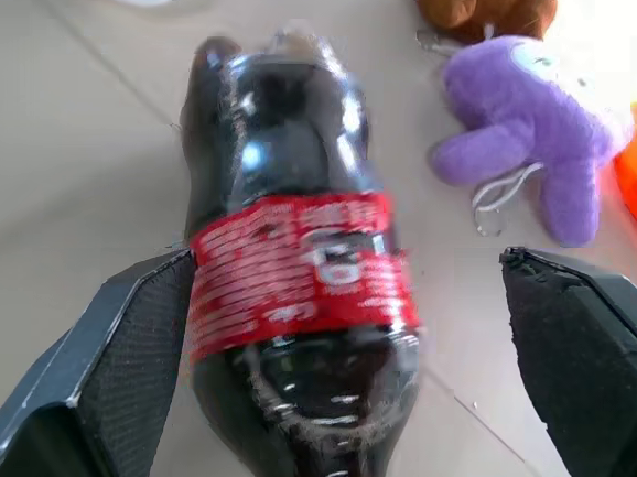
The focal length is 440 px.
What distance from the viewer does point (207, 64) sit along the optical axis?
0.416 ft

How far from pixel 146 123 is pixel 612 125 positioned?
0.197m

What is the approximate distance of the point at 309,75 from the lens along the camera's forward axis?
0.416 ft

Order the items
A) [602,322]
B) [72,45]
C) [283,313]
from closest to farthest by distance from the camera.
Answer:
1. [602,322]
2. [283,313]
3. [72,45]

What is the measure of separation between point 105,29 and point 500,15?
19.8 centimetres

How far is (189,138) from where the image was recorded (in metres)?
0.125

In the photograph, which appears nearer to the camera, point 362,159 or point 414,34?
point 362,159

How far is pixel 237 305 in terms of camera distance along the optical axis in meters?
0.098

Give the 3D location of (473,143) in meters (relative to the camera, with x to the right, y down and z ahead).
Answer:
(0.070, -0.043, 0.198)

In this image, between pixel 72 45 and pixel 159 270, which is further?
pixel 72 45

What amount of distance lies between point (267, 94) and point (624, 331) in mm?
98

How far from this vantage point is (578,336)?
0.234 ft

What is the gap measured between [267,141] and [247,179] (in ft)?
0.040

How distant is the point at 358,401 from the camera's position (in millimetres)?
90

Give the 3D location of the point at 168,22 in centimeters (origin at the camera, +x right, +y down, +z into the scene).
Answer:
(-6.3, -9.0, 17.7)

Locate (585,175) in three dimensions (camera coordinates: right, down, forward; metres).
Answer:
(0.122, -0.029, 0.199)

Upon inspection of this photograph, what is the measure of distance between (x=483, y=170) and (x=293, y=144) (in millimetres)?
117

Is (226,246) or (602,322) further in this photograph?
(226,246)

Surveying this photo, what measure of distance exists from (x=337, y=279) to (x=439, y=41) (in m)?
0.205

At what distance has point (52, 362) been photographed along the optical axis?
0.195 feet

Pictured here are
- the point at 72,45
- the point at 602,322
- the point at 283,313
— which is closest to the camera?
the point at 602,322

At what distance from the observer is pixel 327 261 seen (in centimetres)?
9.9

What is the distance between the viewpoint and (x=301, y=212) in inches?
4.07
